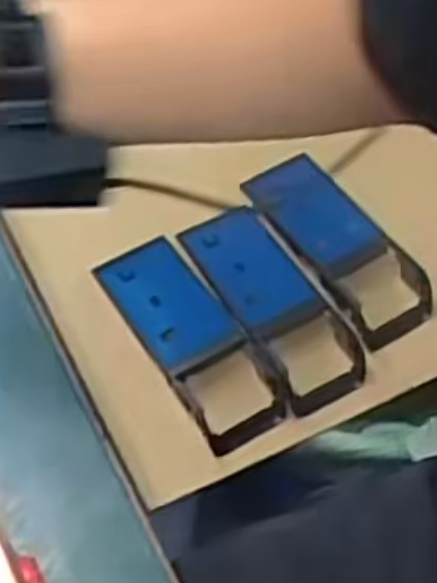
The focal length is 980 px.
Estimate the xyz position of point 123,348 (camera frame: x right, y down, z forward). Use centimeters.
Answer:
(-8.2, 5.1, 86.6)

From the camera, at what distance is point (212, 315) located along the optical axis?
869mm

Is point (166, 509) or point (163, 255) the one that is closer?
point (166, 509)

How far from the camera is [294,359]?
88.2 cm

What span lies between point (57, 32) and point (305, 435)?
48.6 centimetres

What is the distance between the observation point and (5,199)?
0.44 metres

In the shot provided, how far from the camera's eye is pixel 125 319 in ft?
2.90

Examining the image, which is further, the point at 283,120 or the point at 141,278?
the point at 141,278

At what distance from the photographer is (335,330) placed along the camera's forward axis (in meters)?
0.88

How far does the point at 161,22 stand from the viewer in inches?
18.42

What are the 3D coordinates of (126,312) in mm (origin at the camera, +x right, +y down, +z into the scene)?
(-81, 19, 889)

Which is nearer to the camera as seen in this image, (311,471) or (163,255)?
(311,471)

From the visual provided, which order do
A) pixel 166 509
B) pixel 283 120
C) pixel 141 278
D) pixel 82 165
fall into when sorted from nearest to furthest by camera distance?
pixel 82 165
pixel 283 120
pixel 166 509
pixel 141 278

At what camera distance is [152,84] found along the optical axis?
481mm

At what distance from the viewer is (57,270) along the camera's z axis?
90.5cm

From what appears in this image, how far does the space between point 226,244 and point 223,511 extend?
0.26m

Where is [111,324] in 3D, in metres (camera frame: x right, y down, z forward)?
(-0.094, 0.030, 0.880)

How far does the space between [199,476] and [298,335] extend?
6.17 inches

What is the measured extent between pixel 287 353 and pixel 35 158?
1.561 ft

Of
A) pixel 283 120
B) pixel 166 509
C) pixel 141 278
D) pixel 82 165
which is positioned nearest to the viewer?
pixel 82 165

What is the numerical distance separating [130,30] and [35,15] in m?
0.04

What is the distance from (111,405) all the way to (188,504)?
0.11 meters

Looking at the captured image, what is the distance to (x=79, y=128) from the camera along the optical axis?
0.47m
